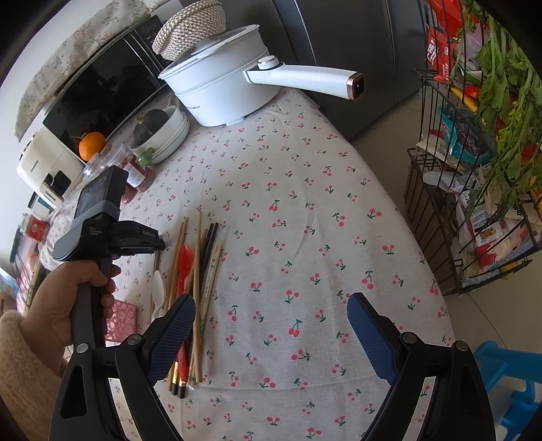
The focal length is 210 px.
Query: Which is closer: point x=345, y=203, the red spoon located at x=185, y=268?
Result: point x=345, y=203
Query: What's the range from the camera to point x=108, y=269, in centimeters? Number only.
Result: 17.2
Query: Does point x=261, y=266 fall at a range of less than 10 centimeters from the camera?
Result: no
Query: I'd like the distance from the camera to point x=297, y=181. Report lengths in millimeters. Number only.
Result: 270
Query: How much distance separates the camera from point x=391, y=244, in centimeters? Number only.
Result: 19.3
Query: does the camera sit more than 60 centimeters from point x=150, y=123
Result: no
